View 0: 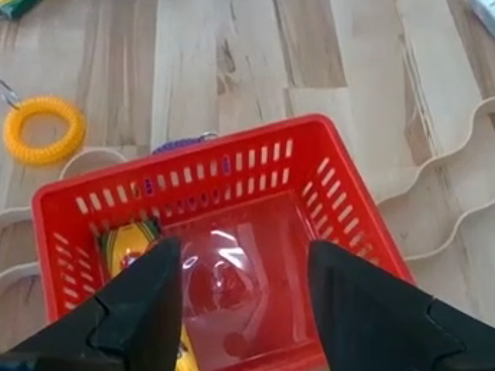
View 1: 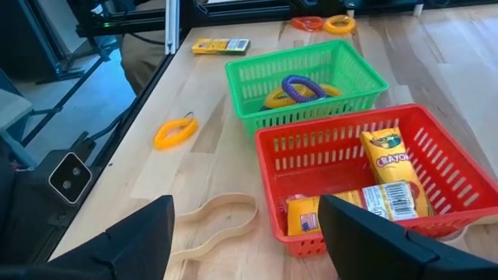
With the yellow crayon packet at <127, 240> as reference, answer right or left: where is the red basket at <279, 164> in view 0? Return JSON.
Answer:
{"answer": "right"}
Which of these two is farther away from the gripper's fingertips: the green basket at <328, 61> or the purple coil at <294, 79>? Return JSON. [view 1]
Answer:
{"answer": "green basket"}
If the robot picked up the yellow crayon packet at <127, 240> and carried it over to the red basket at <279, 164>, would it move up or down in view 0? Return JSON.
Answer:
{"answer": "up"}
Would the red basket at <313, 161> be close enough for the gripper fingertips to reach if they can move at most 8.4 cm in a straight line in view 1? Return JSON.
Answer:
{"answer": false}
